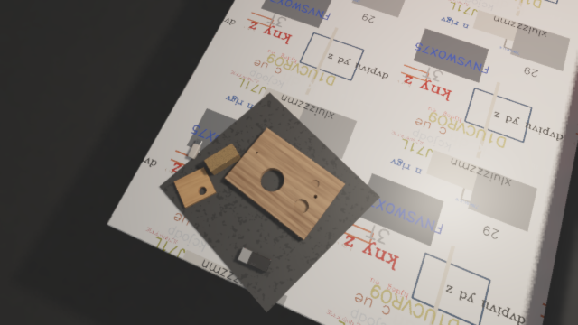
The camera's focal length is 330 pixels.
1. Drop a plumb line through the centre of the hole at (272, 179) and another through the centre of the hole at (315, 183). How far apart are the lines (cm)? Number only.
8.3
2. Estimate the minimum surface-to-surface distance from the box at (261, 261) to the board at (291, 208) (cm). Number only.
6.5
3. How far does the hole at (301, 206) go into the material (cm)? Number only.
0.8
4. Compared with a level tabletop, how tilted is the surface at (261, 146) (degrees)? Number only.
1
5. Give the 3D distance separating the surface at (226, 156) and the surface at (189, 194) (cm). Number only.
10.2
